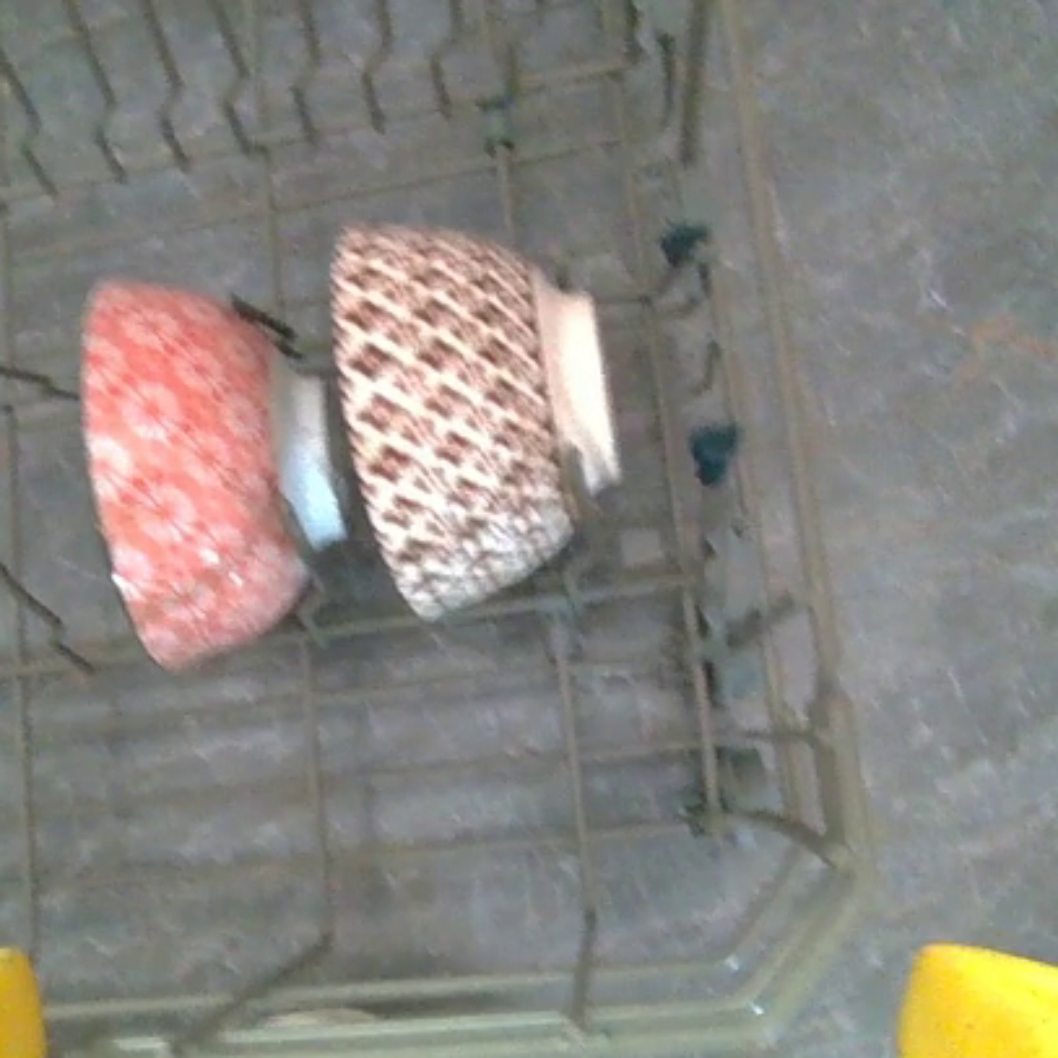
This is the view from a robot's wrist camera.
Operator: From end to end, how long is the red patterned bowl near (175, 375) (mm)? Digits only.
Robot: 102
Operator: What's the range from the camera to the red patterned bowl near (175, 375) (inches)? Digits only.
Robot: 10.3
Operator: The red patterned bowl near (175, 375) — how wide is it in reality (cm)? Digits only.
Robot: 4.6
